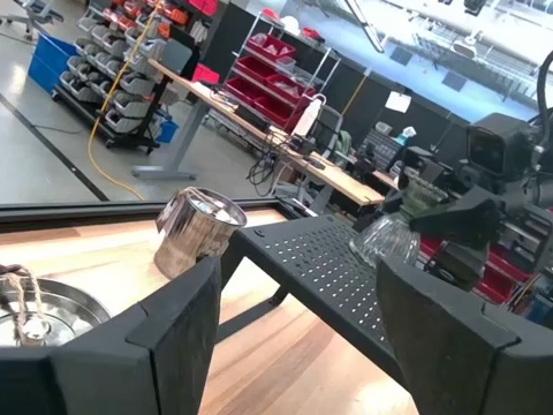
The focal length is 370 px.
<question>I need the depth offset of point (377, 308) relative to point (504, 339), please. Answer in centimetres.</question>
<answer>20.8</answer>
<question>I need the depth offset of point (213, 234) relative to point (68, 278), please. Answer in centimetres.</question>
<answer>6.8</answer>
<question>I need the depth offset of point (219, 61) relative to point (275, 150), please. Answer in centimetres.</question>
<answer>220.0</answer>
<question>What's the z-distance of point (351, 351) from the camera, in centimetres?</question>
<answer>47.1</answer>
